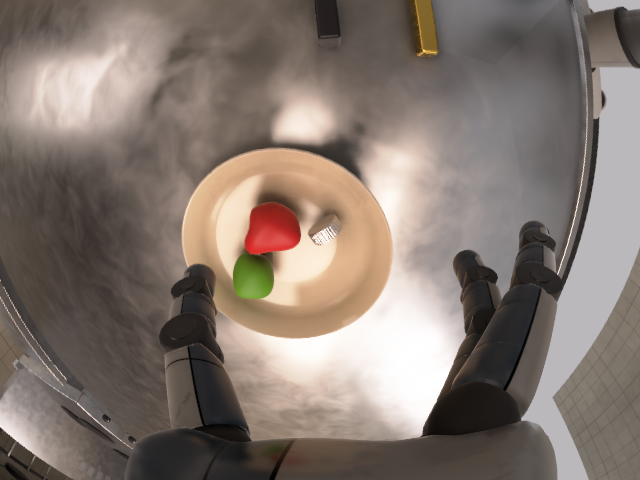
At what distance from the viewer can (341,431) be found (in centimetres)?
52.6

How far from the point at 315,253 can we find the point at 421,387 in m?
0.37

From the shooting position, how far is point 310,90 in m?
0.23

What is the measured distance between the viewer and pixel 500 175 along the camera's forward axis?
0.25 m

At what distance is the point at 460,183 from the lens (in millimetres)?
256

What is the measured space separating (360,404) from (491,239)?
1.329 ft

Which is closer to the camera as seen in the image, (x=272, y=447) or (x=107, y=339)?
(x=272, y=447)

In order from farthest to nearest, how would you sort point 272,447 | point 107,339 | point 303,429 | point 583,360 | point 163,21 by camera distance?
point 583,360, point 303,429, point 107,339, point 163,21, point 272,447

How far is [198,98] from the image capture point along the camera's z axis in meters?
0.23

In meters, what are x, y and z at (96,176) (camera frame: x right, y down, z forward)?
(-0.323, -0.092, 0.268)

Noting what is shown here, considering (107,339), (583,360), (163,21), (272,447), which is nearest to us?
(272,447)

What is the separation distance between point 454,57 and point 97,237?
0.55 meters

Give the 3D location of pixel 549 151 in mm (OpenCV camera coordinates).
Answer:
(294, -113, 225)

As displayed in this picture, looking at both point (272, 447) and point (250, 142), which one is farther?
point (250, 142)

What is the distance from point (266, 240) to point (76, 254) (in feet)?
1.38

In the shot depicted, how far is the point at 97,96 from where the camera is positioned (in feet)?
0.71

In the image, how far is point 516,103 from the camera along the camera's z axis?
0.21 m

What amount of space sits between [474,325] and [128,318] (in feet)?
1.77

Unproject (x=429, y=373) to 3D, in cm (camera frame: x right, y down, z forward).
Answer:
(20.2, 24.6, 40.4)

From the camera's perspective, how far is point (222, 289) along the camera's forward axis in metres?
0.30

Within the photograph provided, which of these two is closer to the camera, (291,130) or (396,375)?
(291,130)

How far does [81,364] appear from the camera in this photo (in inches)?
21.58

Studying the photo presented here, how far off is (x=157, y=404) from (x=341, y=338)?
25.99 inches
